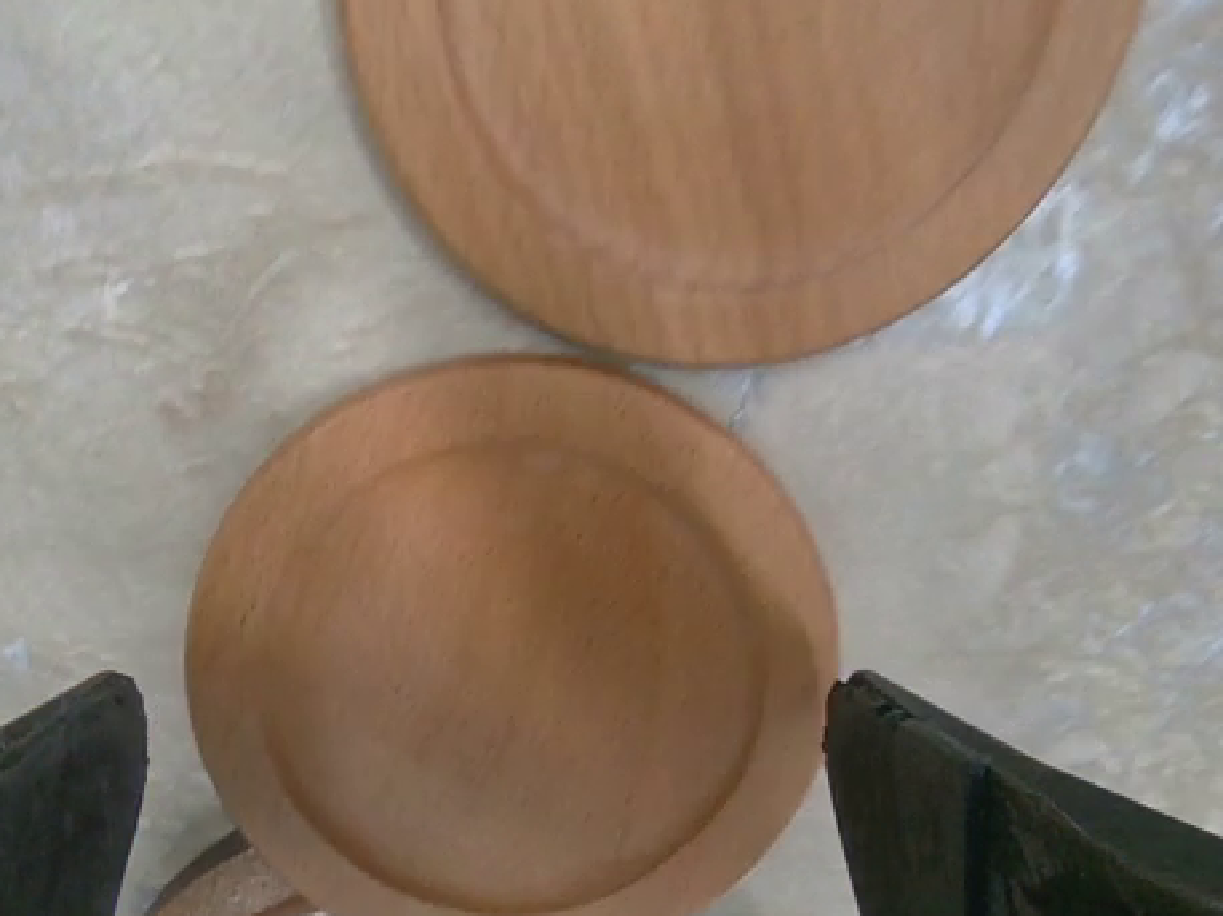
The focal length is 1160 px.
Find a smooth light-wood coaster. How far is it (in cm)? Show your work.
Location: (730, 121)
Opposite edges: (377, 140), (1080, 140)
Size in the image = 1080 - 377 = 703 px
Actual size ≈ 8.4 cm
Depth = focal length × actual size / size in the image = 1160 × 8.4 / 703 = 13.9 cm
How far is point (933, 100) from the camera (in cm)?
13.6
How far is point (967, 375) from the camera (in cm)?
15.6
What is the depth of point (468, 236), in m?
0.141
